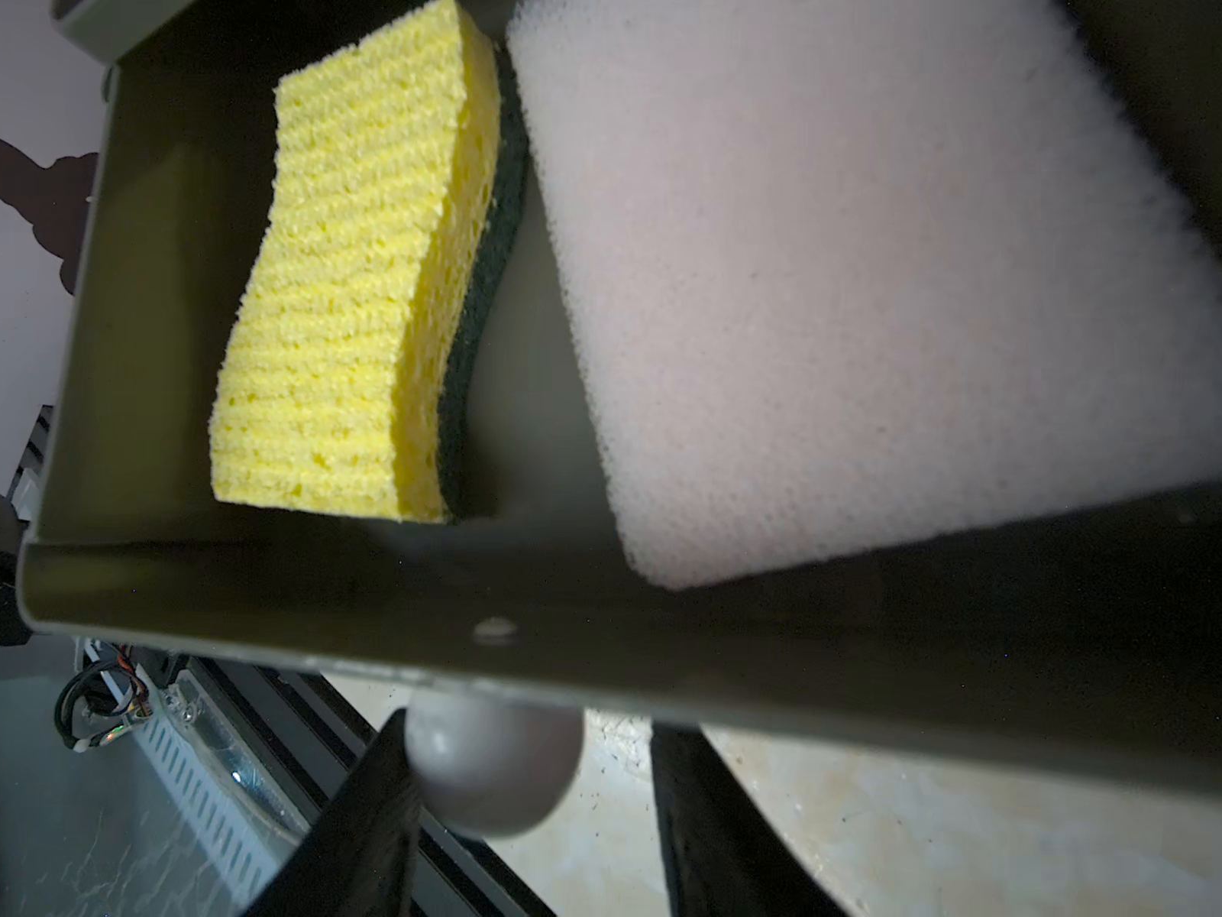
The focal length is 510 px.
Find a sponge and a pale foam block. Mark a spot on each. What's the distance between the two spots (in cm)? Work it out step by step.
Sponge: at (351, 319), depth ≈ 11.7 cm
Pale foam block: at (890, 278), depth ≈ 7.8 cm
Offset in the image plane ≈ 9.5 cm
Depth offset = 11.7 − 7.8 = 3.9 cm
Distance = √(offset in the image plane² + depth offset²) = √(9.5² + 3.9²) = 10.3 cm
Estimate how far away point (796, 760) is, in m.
0.21
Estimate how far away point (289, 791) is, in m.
0.32
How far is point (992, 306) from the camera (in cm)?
7.3
